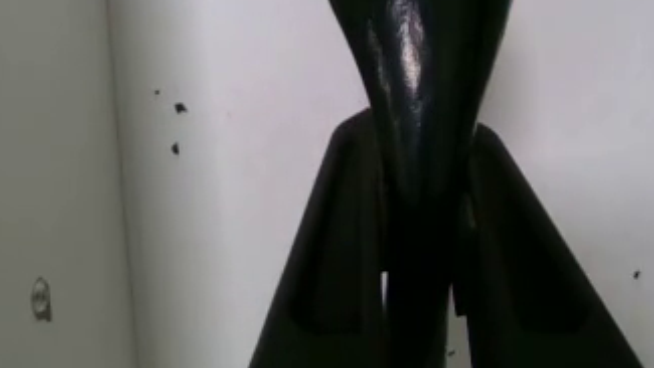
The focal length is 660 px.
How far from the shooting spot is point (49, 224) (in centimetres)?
17.4

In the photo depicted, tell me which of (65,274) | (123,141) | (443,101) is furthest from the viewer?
(123,141)

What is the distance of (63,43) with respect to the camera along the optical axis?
0.191 m

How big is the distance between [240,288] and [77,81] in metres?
0.082

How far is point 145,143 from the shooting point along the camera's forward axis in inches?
8.78

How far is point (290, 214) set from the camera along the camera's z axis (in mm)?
214

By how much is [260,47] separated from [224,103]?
22 millimetres

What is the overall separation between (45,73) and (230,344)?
0.333 ft

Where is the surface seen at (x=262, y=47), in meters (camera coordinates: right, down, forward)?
(-0.021, -0.045, 0.216)

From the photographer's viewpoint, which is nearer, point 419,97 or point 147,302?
point 419,97

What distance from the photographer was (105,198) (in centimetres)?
20.9

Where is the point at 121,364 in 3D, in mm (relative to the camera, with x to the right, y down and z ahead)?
(-62, 55, 206)

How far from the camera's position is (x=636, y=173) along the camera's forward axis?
199 mm

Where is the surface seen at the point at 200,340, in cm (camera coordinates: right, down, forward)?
(-4.1, 5.1, 21.9)

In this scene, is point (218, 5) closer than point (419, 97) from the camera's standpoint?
No

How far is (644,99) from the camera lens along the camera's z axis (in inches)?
7.77

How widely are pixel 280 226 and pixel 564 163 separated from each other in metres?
0.092

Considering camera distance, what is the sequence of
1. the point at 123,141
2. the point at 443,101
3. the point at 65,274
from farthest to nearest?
the point at 123,141
the point at 65,274
the point at 443,101

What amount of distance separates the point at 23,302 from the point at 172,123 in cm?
8.1

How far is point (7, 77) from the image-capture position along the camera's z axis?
0.163 m

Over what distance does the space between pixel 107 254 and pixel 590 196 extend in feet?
0.494

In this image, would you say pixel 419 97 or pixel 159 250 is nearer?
pixel 419 97

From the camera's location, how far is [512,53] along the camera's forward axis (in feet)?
0.654
